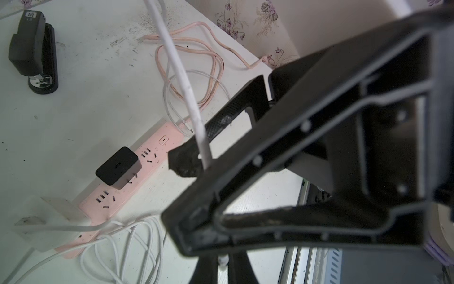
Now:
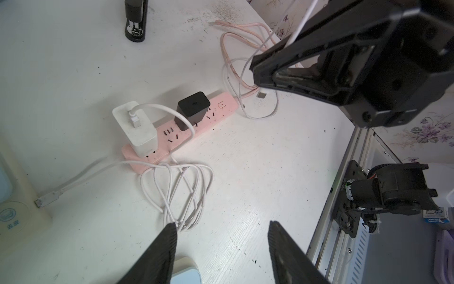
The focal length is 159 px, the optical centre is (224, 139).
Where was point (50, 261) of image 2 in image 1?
out of view
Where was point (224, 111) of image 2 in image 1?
[167, 147]
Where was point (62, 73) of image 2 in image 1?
out of view
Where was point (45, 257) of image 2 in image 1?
out of view
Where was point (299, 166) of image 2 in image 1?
hidden
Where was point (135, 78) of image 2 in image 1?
[54, 140]
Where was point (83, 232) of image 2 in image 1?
out of view
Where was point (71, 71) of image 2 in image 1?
out of view
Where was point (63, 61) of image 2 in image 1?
out of view
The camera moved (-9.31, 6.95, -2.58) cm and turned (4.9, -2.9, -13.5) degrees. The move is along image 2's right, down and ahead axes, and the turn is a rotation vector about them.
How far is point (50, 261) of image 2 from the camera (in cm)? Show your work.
In image 1: out of view, so can't triangulate
Depth ~ 18.8 cm
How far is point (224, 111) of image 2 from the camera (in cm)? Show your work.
In image 1: (167, 147)
Lens distortion: small
Without the rotation = (167, 147) rotated by (-4.9, 2.9, 13.5) degrees = (174, 148)
Shift in x = 174 - 224 = -50 px
Pixels from centre = 174 - 224 = -50 px
Depth = (focal length * move right - pixels from centre * move ahead) / shift = (159 * (-9.31) - (-50) * (-2.58)) / (-50) = (-1480.29 - 129) / (-50) = -1609.29 / (-50) = 32.2 cm
